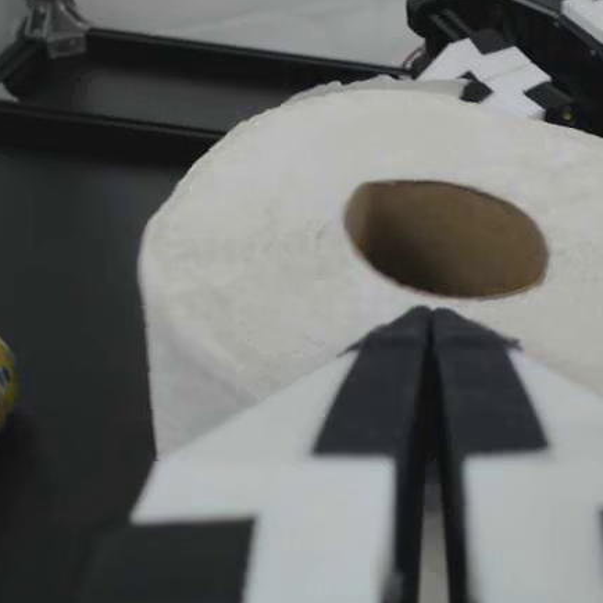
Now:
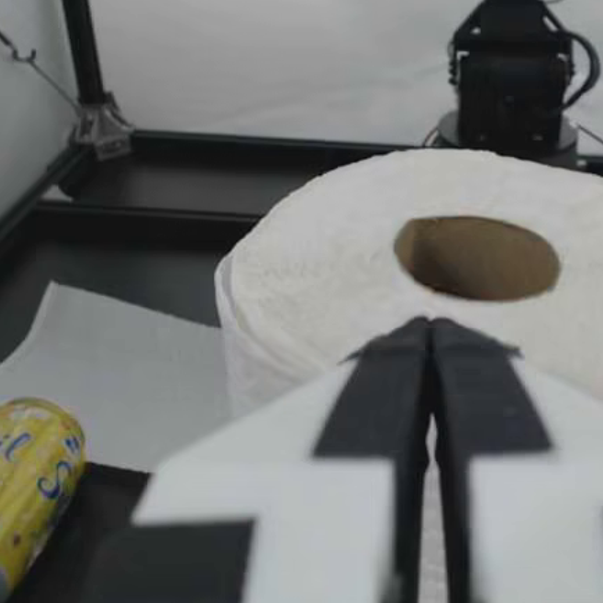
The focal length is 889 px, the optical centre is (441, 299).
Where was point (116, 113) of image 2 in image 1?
[71, 7]
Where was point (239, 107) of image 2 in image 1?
[206, 11]
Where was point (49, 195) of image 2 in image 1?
out of view
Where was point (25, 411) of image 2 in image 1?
out of view
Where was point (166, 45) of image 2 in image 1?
out of view
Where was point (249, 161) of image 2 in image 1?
[214, 71]
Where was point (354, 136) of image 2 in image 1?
[329, 52]
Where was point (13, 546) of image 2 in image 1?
out of view
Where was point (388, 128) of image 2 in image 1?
[365, 45]
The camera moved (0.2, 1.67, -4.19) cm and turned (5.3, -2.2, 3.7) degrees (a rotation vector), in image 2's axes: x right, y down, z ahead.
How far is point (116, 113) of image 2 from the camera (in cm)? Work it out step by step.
In image 1: (71, 7)
Lens distortion: small
Corrected for the turn = (71, 7) rotated by (-5.3, 2.2, -3.7) degrees = (104, 121)
Parallax in x = 104 - 116 = -12 px
Pixels from centre = 104 - 441 = -337 px
Depth = (focal length * move right - pixels from centre * move ahead) / parallax = (889 * 0.2 - (-337) * (-4.19)) / (-12) = (177.8 - 1412.03) / (-12) = -1234.23 / (-12) = 102.9 cm
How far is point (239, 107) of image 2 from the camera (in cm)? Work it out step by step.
In image 1: (206, 11)
Lens distortion: small
Corrected for the turn = (206, 11) rotated by (-5.3, 2.2, -3.7) degrees = (233, 116)
Parallax in y = 116 - 107 = 9 px, too small to triangulate
Estimated depth ~ 100.6 cm
